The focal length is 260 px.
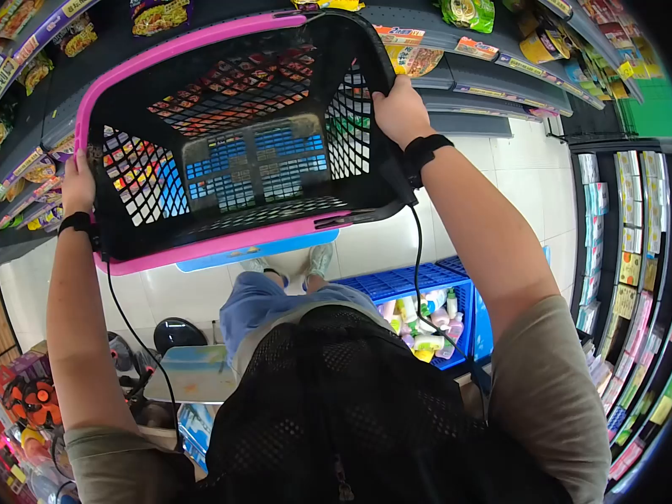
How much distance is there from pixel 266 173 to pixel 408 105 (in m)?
0.540

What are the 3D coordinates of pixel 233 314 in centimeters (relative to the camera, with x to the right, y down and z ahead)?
(-26.5, 16.6, 62.4)

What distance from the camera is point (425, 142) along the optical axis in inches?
10.93

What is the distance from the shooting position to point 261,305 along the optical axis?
0.632 m

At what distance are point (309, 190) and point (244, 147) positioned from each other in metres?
0.244

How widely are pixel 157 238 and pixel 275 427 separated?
50.2cm

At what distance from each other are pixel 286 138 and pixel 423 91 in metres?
0.602

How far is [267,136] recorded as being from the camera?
0.717m

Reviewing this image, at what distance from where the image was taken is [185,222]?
2.039 ft

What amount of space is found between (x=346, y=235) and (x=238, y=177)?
0.754m

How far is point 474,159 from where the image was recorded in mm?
1629

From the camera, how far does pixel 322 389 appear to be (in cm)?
23.0

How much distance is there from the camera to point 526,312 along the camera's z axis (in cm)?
19.3

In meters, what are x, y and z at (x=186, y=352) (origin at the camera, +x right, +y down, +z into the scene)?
(-0.657, 0.458, 0.949)

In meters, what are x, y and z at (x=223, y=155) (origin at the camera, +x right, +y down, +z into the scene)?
(-0.345, -0.302, 0.705)

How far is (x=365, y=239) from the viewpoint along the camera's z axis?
1.417m

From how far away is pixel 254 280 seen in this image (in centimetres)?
69.9
